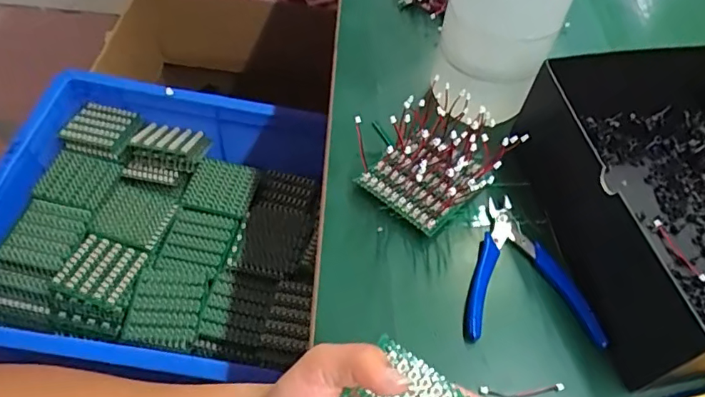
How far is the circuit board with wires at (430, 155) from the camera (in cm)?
43.2
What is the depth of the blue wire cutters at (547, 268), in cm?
40.1
